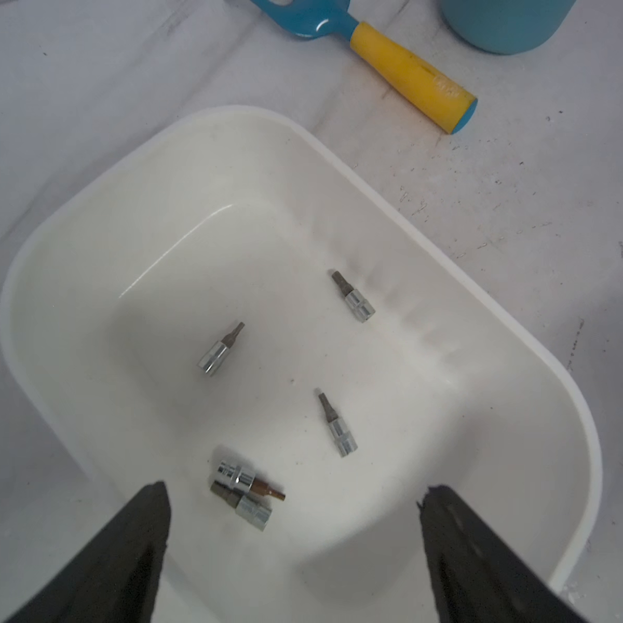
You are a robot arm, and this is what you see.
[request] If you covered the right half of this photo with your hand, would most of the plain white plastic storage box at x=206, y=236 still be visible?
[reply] yes
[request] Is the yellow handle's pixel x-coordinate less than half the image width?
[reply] no
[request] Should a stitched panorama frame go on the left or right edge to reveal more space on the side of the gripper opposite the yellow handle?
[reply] left
